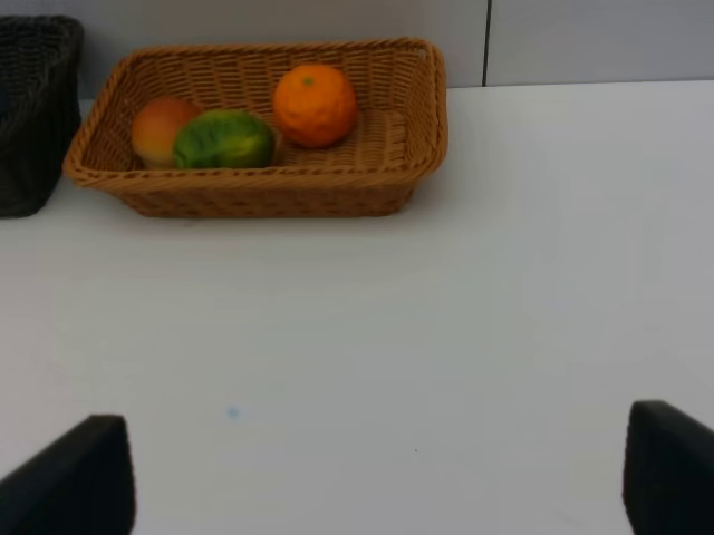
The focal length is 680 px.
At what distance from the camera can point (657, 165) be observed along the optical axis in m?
0.56

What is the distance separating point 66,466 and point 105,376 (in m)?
0.40

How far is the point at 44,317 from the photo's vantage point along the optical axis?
0.50m

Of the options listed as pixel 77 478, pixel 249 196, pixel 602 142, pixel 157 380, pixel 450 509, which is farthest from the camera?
pixel 602 142

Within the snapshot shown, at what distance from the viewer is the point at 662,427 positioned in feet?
0.36

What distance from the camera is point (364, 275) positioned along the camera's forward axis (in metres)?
0.51

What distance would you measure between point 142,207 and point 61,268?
77 millimetres

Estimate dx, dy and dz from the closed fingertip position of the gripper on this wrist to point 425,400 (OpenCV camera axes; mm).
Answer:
(40, 54, 314)

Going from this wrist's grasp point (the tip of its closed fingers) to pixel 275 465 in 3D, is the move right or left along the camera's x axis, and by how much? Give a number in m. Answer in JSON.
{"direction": "left", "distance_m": 0.053}

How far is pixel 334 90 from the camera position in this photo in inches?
22.27

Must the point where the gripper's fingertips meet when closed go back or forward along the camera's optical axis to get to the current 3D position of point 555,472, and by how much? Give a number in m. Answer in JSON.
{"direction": "forward", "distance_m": 0.277}

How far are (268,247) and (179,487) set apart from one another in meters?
0.20

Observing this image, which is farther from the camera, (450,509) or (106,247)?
(106,247)

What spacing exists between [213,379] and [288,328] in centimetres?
6.2

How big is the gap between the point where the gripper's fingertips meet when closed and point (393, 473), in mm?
298

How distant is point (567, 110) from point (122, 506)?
0.59 m

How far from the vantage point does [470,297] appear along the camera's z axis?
48.8 centimetres

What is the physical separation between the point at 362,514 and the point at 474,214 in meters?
0.26

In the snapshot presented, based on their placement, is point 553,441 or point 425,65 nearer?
point 553,441

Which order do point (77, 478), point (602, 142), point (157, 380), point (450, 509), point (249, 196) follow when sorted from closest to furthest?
1. point (77, 478)
2. point (450, 509)
3. point (157, 380)
4. point (249, 196)
5. point (602, 142)

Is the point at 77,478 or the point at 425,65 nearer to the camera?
the point at 77,478

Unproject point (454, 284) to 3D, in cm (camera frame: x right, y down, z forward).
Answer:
(7.0, 1.2, 49.6)

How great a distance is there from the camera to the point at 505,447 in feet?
1.34

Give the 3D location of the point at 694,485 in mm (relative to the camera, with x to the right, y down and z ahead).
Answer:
(50, 32, 102)

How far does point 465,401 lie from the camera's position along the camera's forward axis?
43.2 centimetres

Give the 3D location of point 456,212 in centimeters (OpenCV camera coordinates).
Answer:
(7.8, -4.6, 54.6)

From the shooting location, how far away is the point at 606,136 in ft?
1.95
